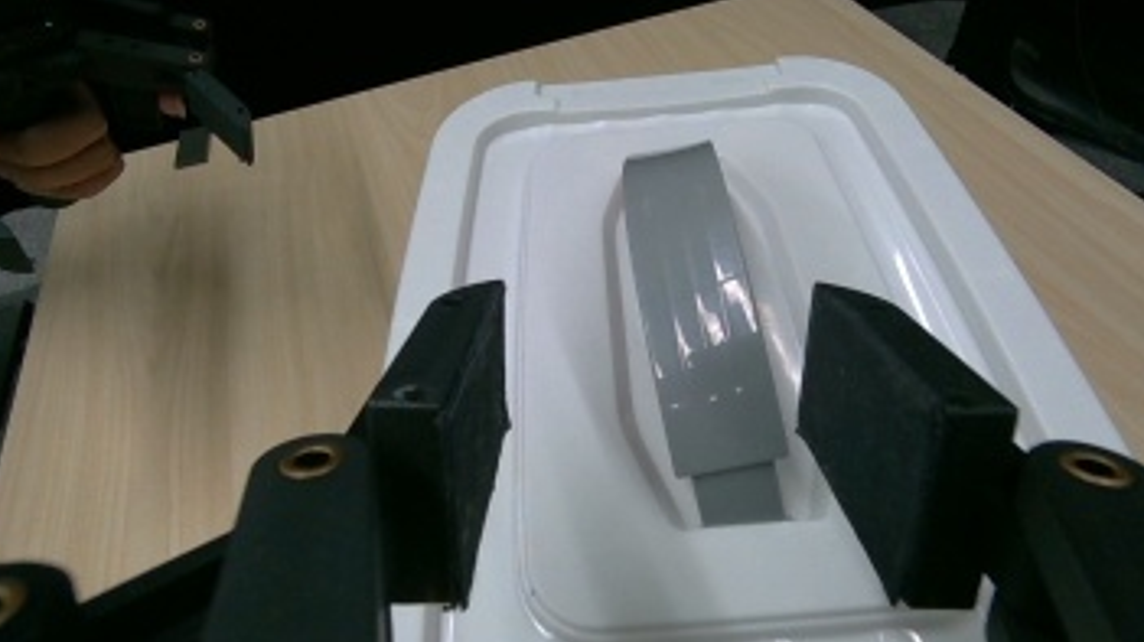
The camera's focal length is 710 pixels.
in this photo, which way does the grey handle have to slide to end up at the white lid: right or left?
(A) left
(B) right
A
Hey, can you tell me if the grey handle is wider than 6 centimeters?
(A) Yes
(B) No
B
